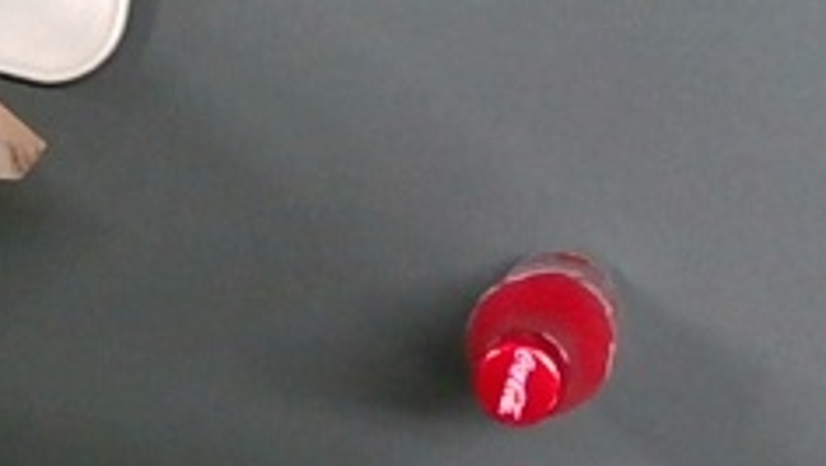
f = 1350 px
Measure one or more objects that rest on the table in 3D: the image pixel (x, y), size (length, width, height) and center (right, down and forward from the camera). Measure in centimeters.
- red bottle: [540, 341]; [4.8, 4.0, 19.1]; [5.0, 3.0, 49.1] cm

